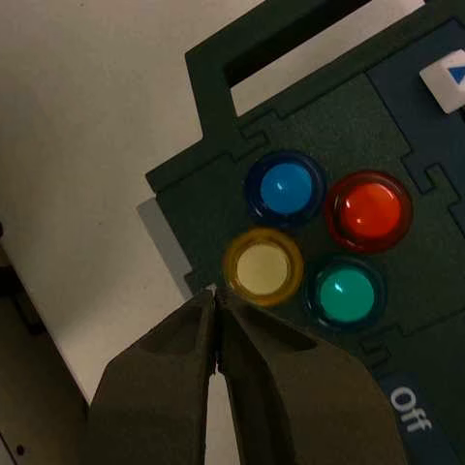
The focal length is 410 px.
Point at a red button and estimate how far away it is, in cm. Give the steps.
Position in the image: (369, 212)
Endpoints: (368, 170), (368, 253)
Size in pixels = 253 - 170 = 83 px
Physical size: about 3.2 cm
Depth = focal length * physical size / size in pixels = 410 * 3.2 / 83 = 15.8 cm
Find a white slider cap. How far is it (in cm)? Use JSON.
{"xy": [454, 81], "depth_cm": 14.3}
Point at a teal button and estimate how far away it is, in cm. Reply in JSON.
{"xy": [345, 294], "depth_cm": 15.7}
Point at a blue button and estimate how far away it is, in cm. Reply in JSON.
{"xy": [283, 187], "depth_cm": 16.1}
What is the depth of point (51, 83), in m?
0.285
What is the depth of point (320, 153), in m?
0.166
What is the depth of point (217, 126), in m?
0.175
